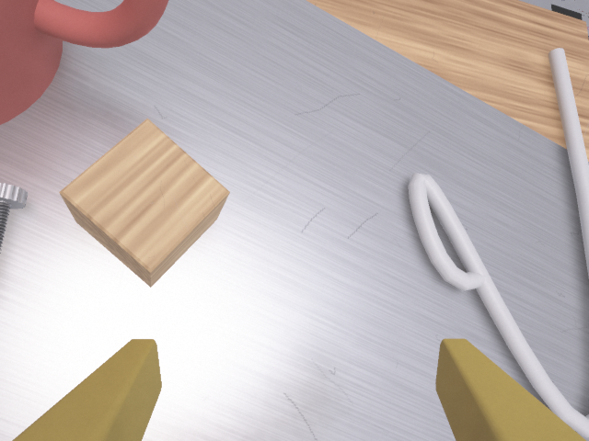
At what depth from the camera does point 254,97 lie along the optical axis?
179 mm

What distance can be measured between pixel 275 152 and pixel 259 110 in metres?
0.02

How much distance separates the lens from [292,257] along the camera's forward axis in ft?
0.55

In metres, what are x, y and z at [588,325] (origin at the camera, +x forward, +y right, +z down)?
(0.195, 0.123, 0.044)

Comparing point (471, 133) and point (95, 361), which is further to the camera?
point (471, 133)

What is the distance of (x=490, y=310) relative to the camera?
17.9 centimetres

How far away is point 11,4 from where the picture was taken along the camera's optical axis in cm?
11.9

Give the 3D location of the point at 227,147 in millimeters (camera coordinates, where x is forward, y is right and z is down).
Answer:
(170, -24, -27)

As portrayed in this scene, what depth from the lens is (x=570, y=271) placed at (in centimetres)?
20.0

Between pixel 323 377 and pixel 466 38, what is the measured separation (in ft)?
0.55

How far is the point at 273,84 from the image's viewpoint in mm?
183

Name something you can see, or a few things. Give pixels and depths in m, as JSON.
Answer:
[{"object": "cube", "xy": [145, 201], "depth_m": 0.125}]

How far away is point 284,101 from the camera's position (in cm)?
18.2

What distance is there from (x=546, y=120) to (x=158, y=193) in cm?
18.5

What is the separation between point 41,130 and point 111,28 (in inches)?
1.78

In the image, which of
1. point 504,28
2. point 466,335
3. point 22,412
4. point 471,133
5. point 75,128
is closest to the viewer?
point 22,412

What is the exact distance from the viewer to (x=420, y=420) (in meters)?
0.16

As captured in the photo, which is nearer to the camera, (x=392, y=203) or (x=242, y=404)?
(x=242, y=404)
